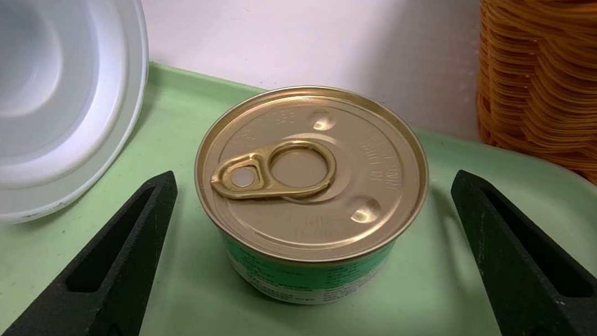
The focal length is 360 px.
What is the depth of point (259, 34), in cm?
23.6
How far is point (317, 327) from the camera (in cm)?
11.9
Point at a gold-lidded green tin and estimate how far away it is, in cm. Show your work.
Pixel: (311, 190)
Edge pixels: (216, 122), (390, 247)
Size in the image = √((390 - 216)² + (247 - 122)²) = 214 px
Actual size ≈ 6.2 cm
Depth = focal length · actual size / size in the image = 360 · 6.2 / 214 = 10.4 cm
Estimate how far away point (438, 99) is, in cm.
18.6
